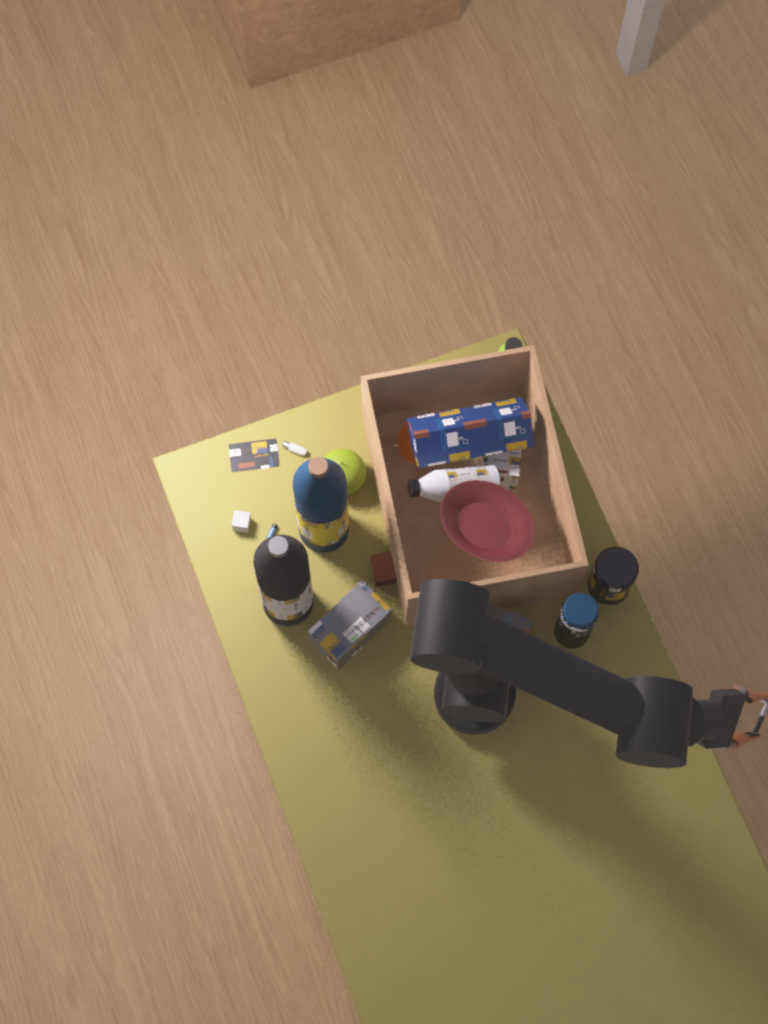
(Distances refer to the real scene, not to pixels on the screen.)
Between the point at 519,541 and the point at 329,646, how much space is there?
14.19 inches

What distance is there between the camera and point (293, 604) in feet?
9.069

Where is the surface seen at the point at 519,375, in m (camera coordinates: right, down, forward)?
(0.238, -0.240, 2.961)

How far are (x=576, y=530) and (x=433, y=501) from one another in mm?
303

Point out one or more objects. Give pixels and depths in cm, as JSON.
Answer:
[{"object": "box", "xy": [470, 432], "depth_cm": 283.3}, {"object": "block", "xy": [241, 521], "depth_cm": 291.4}]

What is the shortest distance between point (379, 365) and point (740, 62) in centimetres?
123.0

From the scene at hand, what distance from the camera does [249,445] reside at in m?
2.989

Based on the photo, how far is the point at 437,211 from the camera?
4.089 meters

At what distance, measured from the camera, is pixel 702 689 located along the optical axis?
3700mm

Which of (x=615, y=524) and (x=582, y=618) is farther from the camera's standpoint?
(x=615, y=524)

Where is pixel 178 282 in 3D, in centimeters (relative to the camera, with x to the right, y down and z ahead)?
(-49.1, -54.8, 402.3)

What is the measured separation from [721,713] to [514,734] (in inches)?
15.65

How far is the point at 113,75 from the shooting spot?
4.212m

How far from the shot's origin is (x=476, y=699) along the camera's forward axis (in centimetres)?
267.6

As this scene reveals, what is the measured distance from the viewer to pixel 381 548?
9.606 ft

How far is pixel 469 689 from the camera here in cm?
263.9

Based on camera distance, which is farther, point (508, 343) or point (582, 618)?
point (508, 343)
